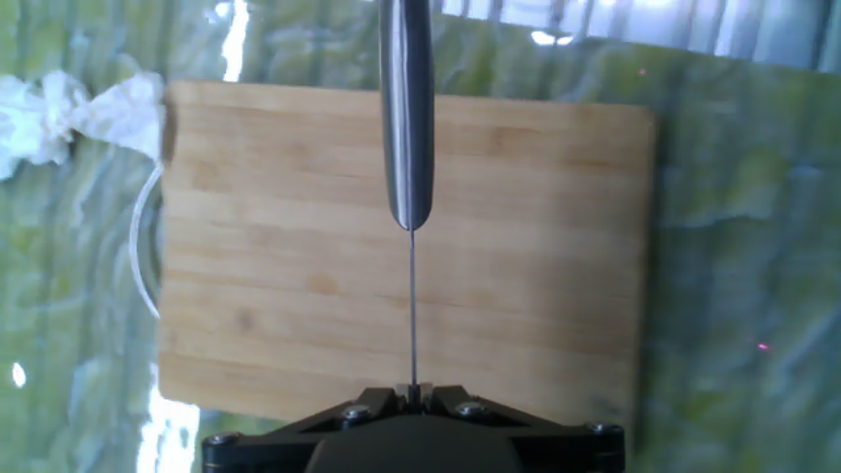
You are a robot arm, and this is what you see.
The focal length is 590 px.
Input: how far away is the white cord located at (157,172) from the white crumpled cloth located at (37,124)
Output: 106 mm
